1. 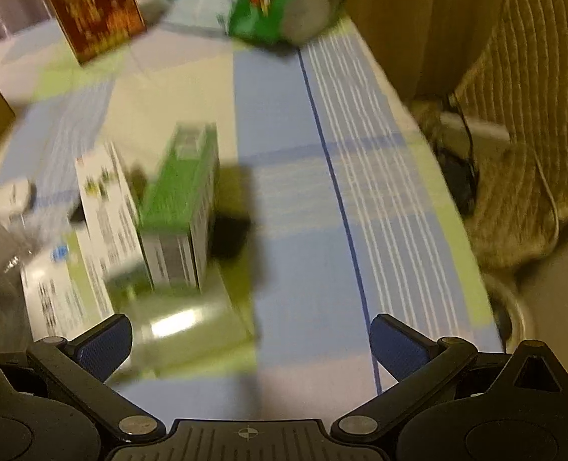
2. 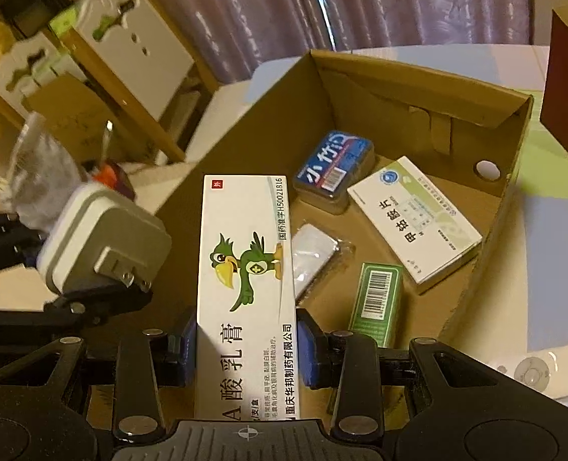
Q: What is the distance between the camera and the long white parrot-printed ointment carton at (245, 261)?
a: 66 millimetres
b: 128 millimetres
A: b
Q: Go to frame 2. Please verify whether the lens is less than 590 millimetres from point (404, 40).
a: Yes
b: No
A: b
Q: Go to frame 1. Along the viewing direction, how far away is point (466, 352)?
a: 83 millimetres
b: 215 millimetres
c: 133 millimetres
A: a
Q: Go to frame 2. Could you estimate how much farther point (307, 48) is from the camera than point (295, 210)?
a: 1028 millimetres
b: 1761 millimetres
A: a
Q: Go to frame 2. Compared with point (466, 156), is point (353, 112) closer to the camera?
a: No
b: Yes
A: a
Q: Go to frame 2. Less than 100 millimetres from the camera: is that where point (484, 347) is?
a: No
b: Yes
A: a
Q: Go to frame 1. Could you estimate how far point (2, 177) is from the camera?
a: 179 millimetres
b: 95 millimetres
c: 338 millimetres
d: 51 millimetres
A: c
